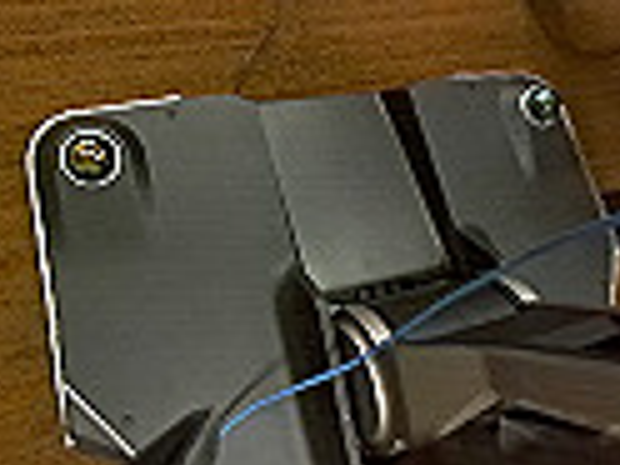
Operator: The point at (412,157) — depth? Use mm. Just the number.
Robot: 556
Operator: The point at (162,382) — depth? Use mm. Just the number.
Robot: 389
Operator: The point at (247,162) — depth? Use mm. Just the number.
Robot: 460
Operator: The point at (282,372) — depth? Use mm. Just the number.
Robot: 410
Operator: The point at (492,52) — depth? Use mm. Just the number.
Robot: 953
